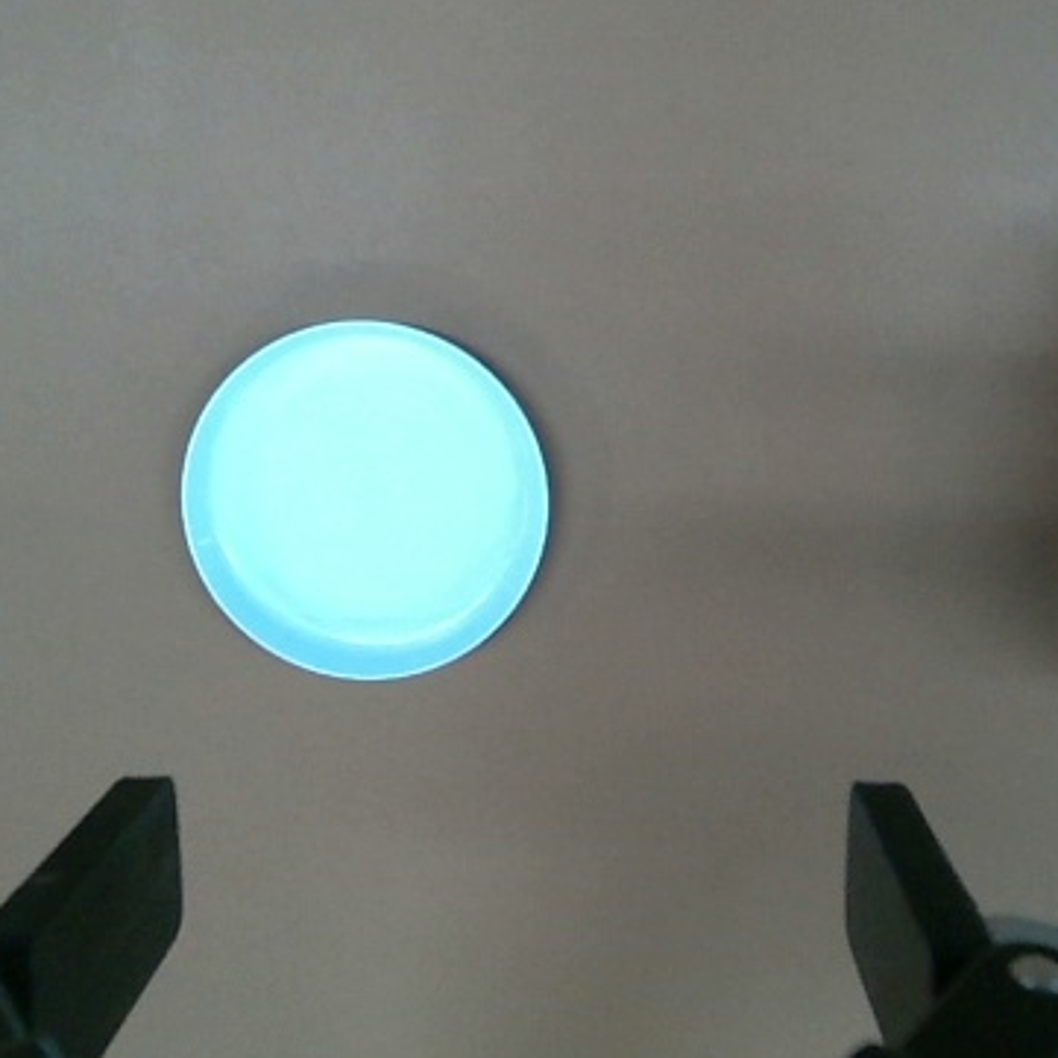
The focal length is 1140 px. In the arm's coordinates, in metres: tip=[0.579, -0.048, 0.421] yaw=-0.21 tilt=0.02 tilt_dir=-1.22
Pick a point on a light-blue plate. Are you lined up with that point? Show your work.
Light-blue plate: pixel (361, 464)
Spot straight below the gripper: (555, 450)
Gap right in the picture ≈ -0.100 m
Gap up in the picture ≈ -0.005 m
Picture right, in the arm's axes = (cos(yaw), sin(yaw)) = (cos(-0.21), sin(-0.21)) = (0.978, -0.208)
Picture up, in the arm's axes = (-sin(yaw), cos(yaw)) = (0.208, 0.978)
Move = gap right × picture right + gap up × picture up = -0.100 × (0.978, -0.208) + (-0.005) × (0.208, 0.978) = (-0.099, 0.016) m
New position = tip + move = (0.579, -0.048) + (-0.099, 0.016) = (0.480, -0.032) m
Length of the move = √((-0.099)² + 0.016²) = 0.100 m
Lined up (within 0.02 m)? 0.100 ≥ 0.02, so no
